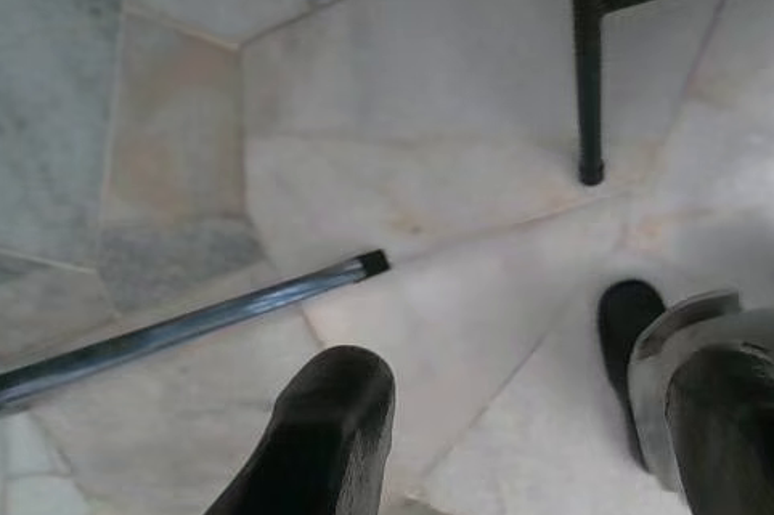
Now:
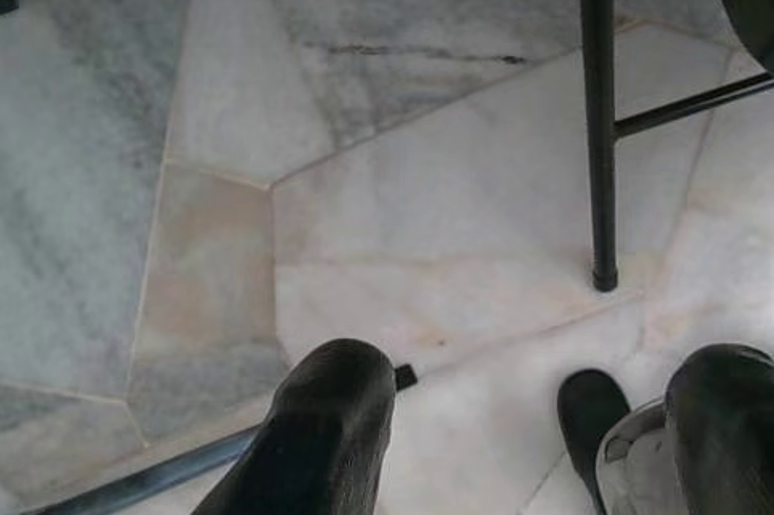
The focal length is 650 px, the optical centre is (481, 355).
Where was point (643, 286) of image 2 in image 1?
[632, 181]
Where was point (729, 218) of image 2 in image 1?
[733, 112]
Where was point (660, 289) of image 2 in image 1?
[650, 186]
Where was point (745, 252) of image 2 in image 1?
[746, 151]
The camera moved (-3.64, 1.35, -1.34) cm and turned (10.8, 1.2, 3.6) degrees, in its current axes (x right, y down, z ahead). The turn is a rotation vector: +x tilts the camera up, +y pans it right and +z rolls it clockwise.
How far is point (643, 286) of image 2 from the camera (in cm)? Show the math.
Match in image 1: (632, 181)
Lens distortion: small
With the camera's turn undone = (632, 181) rotated by (-10.8, -1.2, -3.6) degrees = (606, 300)
Disparity in x = 606 - 643 = -37 px
Pixels from centre = 606 - 481 = 125 px
Depth = (focal length · move right - pixels from centre · move ahead) / disparity = (650 · (-3.64) - 125 · (-1.34)) / (-37) = (-2366 - (-167.5)) / (-37) = -2198.5 / (-37) = 59.4 cm
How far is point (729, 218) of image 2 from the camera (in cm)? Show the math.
Match in image 1: (733, 112)
Lens distortion: small
With the camera's turn undone = (733, 112) rotated by (-10.8, -1.2, -3.6) degrees = (694, 231)
Disparity in x = 694 - 729 = -35 px
Pixels from centre = 694 - 481 = 213 px
Depth = (focal length · move right - pixels from centre · move ahead) / disparity = (650 · (-3.64) - 213 · (-1.34)) / (-35) = (-2366 - (-285.42)) / (-35) = -2080.58 / (-35) = 59.4 cm
